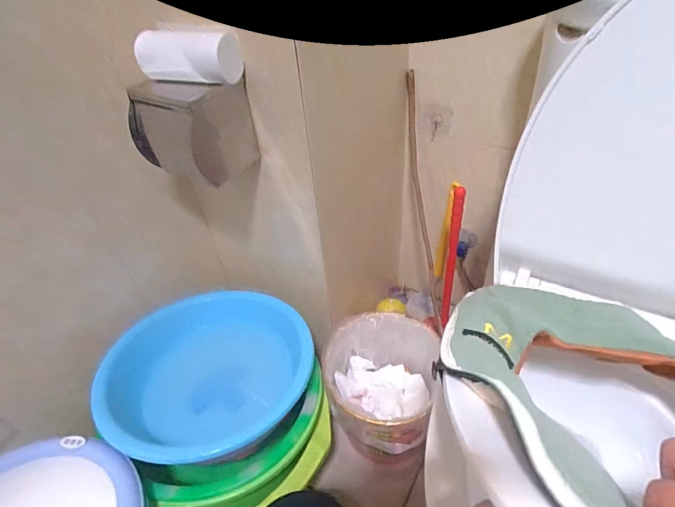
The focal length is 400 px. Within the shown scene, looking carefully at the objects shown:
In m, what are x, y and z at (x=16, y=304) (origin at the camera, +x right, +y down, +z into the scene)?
(-0.495, 0.078, 0.621)

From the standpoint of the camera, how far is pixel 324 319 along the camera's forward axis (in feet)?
2.75

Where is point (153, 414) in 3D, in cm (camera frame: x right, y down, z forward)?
(-29.3, 25.7, 64.1)

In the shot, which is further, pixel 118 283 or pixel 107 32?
pixel 118 283

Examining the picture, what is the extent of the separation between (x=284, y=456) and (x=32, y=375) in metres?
0.45

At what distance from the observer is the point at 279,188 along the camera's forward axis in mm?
662

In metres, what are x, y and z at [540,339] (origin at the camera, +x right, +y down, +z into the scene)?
(0.236, 0.100, 0.467)

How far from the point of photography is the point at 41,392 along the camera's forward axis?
698 mm

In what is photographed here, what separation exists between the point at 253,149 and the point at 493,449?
0.52 m

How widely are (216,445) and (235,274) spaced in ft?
1.37

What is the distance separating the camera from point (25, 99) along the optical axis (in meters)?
0.53

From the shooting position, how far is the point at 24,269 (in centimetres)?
59.0

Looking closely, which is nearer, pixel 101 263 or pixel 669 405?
pixel 669 405

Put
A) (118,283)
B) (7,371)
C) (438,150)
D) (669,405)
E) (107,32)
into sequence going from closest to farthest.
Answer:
1. (669,405)
2. (107,32)
3. (7,371)
4. (118,283)
5. (438,150)

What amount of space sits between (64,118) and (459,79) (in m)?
0.65

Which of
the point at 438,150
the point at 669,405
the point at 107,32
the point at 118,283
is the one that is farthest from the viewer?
the point at 438,150

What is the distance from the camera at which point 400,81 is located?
787 mm

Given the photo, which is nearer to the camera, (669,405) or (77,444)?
(669,405)

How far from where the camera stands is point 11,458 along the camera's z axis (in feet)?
1.85

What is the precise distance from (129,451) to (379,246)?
0.63 m

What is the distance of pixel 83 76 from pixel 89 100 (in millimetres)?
34

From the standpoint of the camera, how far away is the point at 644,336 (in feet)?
1.47

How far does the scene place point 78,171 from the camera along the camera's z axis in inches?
24.44
